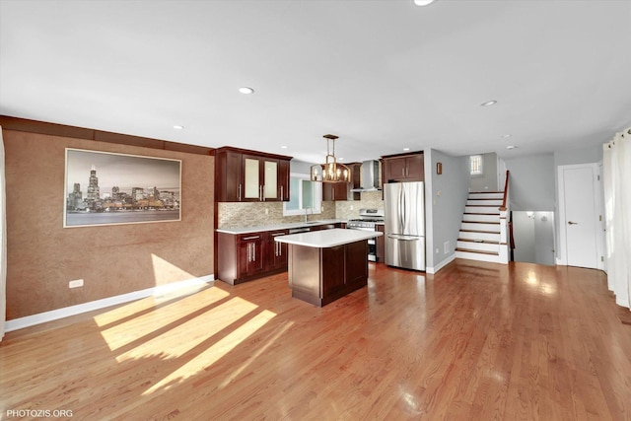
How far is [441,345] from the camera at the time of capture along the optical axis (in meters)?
2.52

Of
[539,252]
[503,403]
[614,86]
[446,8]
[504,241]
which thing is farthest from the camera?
[539,252]

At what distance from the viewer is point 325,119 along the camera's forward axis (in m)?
3.14

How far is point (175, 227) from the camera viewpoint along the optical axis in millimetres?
4277

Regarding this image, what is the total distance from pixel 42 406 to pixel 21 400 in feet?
0.75

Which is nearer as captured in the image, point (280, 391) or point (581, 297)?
point (280, 391)

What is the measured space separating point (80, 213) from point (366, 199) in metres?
5.65

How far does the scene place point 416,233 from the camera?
5148mm

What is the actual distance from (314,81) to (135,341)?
3107 millimetres

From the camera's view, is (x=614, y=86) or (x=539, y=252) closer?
(x=614, y=86)

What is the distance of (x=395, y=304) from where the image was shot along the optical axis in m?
3.56

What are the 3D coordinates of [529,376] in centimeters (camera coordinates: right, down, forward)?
(172, 133, 205)

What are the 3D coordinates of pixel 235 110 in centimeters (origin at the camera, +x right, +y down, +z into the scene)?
(-88, -110, 282)

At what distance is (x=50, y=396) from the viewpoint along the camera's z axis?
74.7 inches

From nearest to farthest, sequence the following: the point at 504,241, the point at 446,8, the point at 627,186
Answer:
the point at 446,8
the point at 627,186
the point at 504,241

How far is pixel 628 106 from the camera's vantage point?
280cm

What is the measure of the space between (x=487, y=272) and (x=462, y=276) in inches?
25.2

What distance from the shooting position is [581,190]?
5.11 meters

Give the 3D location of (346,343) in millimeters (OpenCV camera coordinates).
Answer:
(313, 1342, 2582)

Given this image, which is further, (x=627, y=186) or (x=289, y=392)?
(x=627, y=186)

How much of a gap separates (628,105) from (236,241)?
5.29 m

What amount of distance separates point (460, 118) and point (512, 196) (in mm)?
5755

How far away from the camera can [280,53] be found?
1.75 meters
